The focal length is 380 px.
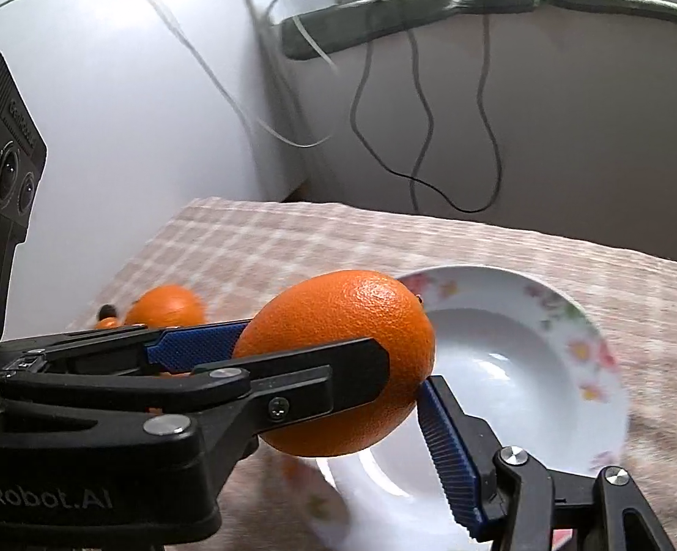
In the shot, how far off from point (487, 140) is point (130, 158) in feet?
1.66

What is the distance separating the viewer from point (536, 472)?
0.217 ft

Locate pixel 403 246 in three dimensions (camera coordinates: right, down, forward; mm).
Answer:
(55, -24, 311)

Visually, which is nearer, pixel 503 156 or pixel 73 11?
pixel 73 11

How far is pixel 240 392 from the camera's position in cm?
7.2

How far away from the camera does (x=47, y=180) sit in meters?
0.34

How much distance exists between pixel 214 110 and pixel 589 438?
23.95 inches

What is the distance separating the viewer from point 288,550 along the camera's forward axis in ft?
0.49

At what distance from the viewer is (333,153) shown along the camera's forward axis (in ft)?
2.17

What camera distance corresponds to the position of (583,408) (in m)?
0.15

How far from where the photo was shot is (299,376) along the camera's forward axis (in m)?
0.08

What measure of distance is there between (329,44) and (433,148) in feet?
0.76

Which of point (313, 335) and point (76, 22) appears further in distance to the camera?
point (76, 22)

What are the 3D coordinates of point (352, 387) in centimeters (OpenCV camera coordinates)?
(0.4, 2.9, 9.5)

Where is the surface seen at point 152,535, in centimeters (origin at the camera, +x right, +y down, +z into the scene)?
(-2.7, 3.8, 4.1)

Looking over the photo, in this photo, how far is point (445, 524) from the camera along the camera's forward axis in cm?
13.7

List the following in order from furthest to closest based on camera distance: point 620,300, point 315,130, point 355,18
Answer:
1. point 315,130
2. point 355,18
3. point 620,300

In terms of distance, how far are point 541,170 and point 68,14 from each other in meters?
0.69

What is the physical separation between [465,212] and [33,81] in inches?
26.15

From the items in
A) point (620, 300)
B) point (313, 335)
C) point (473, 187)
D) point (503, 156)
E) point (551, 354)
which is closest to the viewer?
point (313, 335)

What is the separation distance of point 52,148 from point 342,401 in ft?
1.50

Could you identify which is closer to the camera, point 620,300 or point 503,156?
point 620,300

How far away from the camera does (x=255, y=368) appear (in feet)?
0.27
